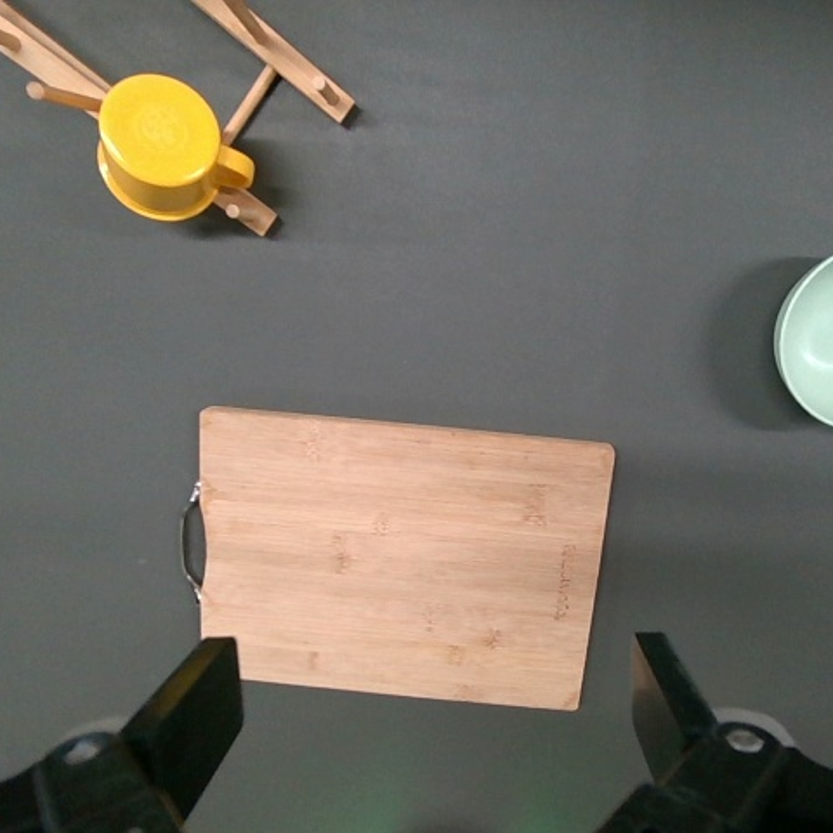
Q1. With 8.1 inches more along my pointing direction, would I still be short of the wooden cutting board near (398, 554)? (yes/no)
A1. Yes

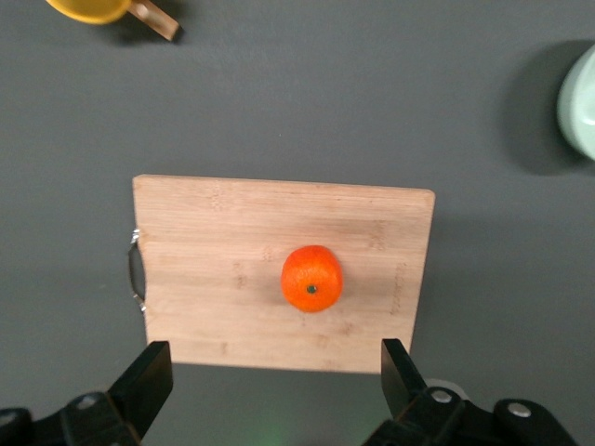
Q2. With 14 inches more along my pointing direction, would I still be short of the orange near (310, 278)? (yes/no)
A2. No

